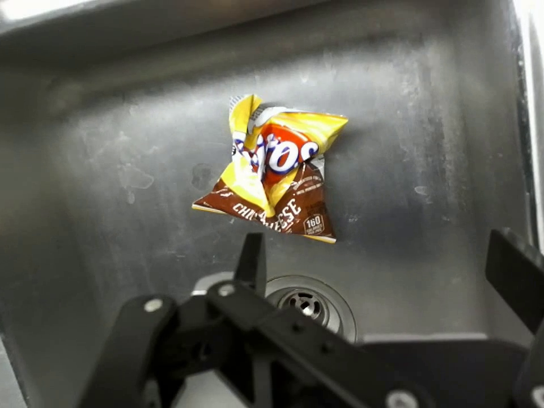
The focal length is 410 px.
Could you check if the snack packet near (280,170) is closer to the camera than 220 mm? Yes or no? No.
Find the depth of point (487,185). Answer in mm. About 300 mm.
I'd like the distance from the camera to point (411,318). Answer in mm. About 377 mm.
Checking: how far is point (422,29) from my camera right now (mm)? About 313 mm.
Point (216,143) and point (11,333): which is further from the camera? Point (216,143).
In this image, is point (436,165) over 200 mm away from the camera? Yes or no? Yes.
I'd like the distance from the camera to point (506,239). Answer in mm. About 141 mm.
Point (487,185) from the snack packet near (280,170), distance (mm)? About 156 mm.
